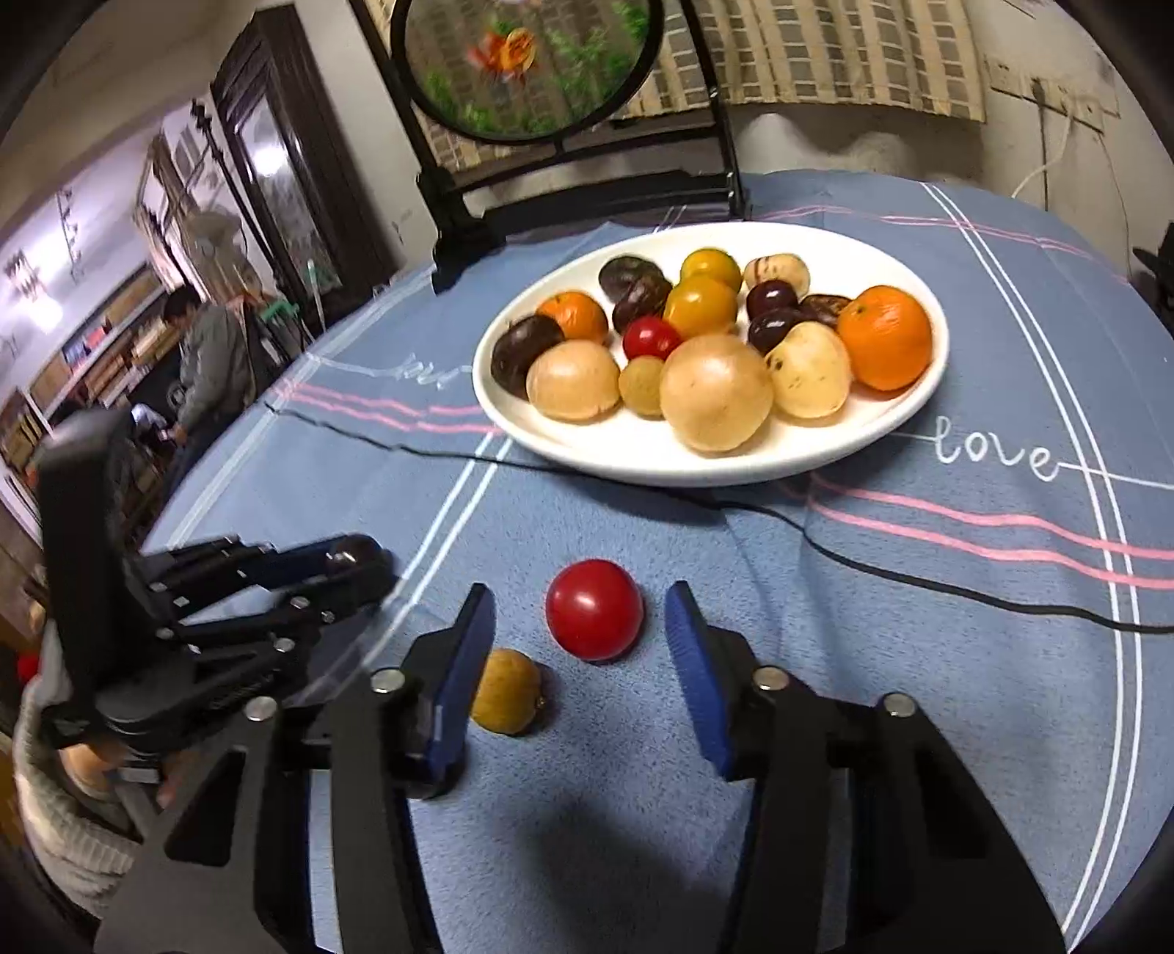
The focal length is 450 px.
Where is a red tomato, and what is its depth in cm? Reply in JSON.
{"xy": [595, 610], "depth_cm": 13.1}
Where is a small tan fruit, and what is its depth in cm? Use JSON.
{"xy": [507, 690], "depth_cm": 12.4}
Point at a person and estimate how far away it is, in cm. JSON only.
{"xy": [213, 360], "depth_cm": 132.1}
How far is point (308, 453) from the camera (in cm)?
30.0
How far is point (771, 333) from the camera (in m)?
0.186
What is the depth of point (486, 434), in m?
0.239
